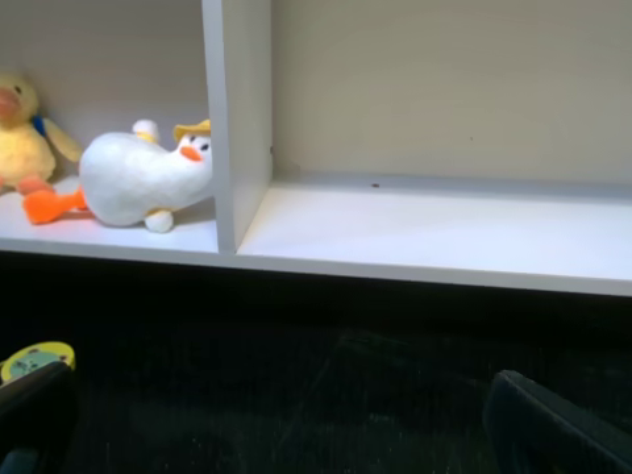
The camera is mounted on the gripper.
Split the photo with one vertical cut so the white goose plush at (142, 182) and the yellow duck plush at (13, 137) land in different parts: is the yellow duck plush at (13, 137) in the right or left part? Left.
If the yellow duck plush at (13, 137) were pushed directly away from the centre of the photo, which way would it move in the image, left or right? Left.
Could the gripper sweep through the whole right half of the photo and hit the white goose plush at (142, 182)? No.
